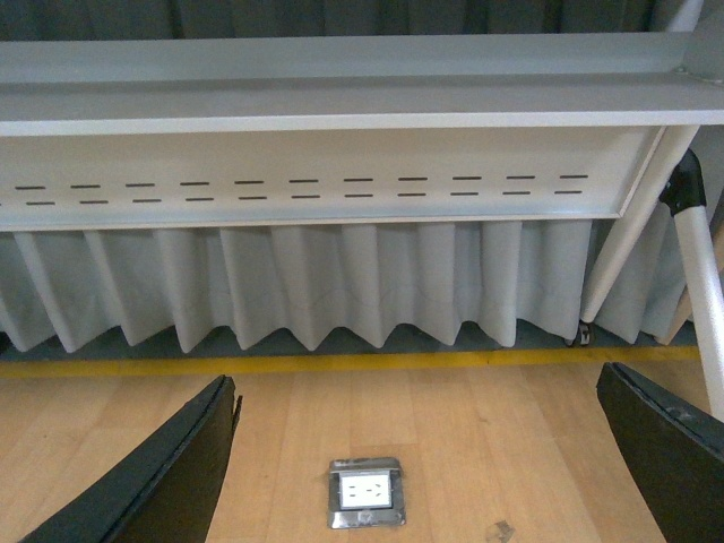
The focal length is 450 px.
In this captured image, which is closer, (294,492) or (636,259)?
(294,492)

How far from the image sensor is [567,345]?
3.218 ft

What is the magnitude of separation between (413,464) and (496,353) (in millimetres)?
353

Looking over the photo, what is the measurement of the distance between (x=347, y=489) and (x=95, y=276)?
2.078 feet

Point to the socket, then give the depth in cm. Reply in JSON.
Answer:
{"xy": [364, 493], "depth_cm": 66.9}

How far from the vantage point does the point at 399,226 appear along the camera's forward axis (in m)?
0.834

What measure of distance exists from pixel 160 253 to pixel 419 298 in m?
0.496

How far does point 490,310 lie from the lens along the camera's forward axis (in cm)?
88.1

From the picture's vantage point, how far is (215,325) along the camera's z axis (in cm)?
94.9

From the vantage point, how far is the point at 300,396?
34.41 inches

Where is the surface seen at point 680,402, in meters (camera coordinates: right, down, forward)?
(0.058, 0.023, 0.082)

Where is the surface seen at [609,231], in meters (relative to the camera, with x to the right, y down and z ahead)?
(0.459, -0.085, 0.833)

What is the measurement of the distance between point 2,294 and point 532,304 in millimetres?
1032

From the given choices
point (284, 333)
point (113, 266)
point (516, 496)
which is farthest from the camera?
point (284, 333)

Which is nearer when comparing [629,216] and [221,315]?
[629,216]

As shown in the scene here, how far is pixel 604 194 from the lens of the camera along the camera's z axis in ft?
2.375

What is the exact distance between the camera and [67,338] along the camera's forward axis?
34.51 inches

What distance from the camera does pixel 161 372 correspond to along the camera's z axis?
0.943 m
